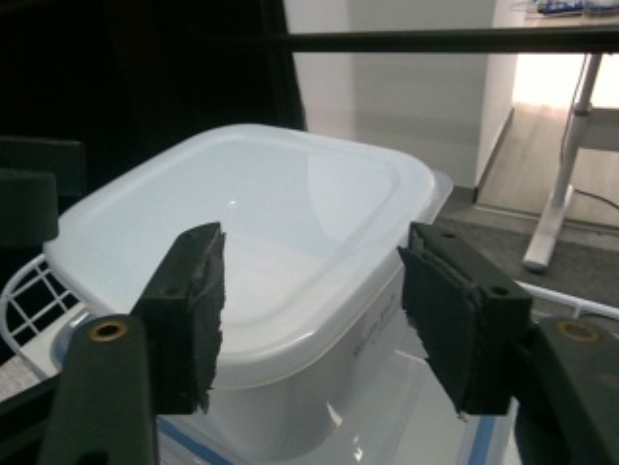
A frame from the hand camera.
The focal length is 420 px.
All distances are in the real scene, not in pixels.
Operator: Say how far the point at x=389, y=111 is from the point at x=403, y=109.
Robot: The distance of the point at x=389, y=111 from the point at x=403, y=109 is about 0.06 meters.
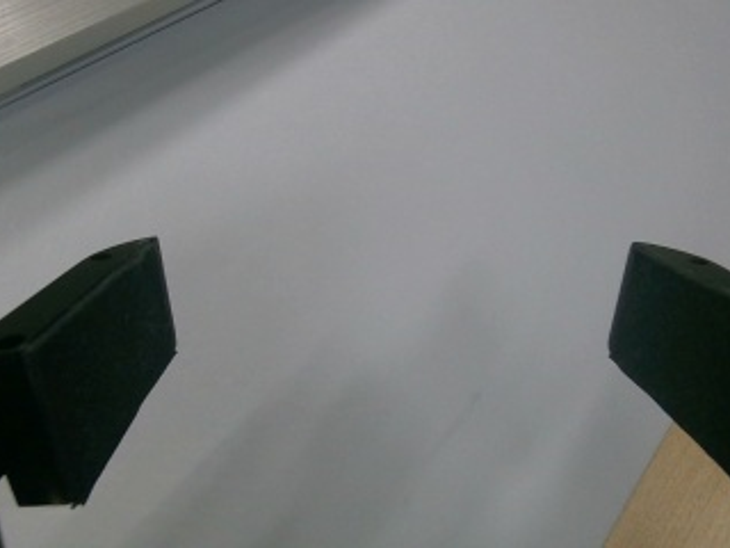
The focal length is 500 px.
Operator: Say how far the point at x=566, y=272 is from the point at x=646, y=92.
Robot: The distance of the point at x=566, y=272 from the point at x=646, y=92 is about 0.11 meters.
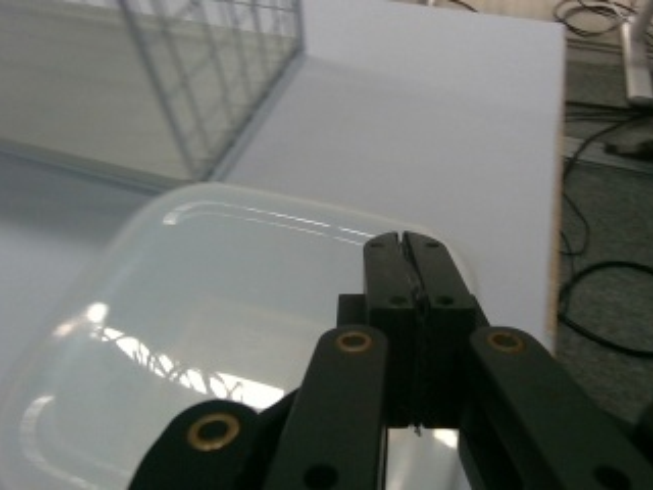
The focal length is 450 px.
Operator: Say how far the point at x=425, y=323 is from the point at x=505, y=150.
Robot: The distance of the point at x=425, y=323 from the point at x=505, y=150 is about 0.22 meters.
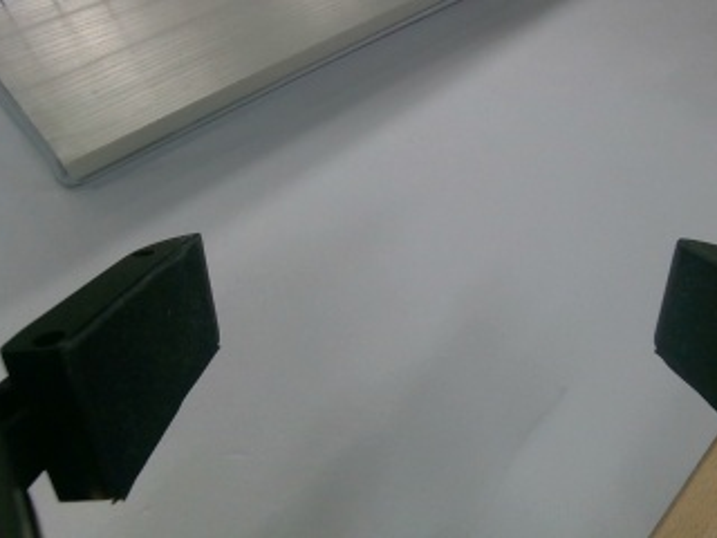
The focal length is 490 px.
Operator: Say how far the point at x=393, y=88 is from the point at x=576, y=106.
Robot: The distance of the point at x=393, y=88 from the point at x=576, y=106 is about 0.10 meters.
